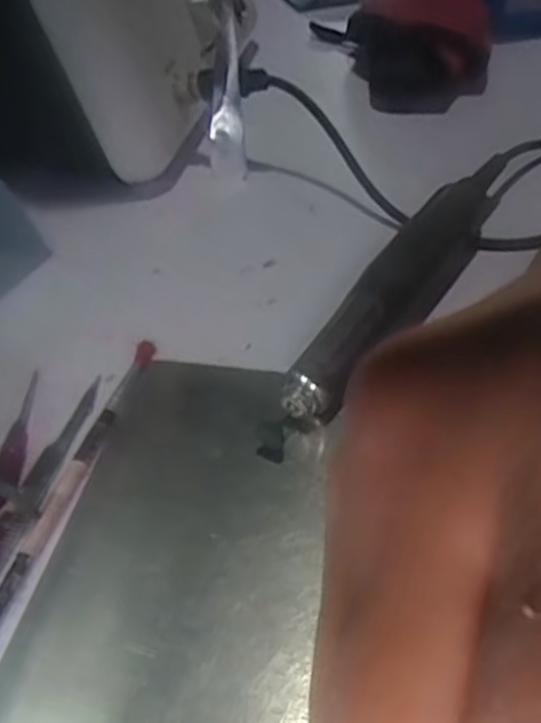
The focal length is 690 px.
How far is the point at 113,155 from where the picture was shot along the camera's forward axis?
0.385m

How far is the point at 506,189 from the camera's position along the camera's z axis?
0.390 m

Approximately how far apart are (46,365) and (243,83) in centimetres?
18.9

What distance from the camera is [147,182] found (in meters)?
0.394

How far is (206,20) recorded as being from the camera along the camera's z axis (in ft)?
1.403

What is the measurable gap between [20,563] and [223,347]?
119 mm

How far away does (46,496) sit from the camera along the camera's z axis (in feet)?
0.814

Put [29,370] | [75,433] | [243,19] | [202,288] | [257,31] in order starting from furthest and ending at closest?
[257,31] → [243,19] → [202,288] → [29,370] → [75,433]

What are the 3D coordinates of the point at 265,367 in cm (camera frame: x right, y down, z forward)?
(0.0, 0.5, 29.3)

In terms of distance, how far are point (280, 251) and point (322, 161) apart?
72 mm

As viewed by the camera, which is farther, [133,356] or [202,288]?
[202,288]

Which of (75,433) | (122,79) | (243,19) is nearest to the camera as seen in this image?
(75,433)

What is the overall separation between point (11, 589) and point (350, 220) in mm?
241

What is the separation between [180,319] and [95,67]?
5.22 inches

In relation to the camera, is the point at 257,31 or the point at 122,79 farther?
the point at 257,31

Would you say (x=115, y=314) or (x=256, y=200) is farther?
(x=256, y=200)

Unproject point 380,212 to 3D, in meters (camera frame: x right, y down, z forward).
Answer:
(0.061, -0.076, 0.371)

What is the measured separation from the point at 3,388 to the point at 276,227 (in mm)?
156

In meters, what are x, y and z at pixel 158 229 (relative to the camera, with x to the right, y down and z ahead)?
(-0.051, -0.062, 0.370)

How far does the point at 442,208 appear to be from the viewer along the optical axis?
331 millimetres

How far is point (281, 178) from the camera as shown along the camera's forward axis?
0.409m

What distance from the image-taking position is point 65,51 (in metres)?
0.357

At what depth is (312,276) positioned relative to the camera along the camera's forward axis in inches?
13.22
